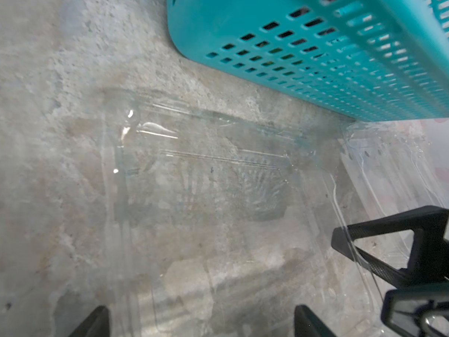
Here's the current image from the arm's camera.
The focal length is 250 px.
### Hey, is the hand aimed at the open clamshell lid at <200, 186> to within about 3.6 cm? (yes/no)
yes

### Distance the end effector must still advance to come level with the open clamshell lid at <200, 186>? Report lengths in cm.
7 cm

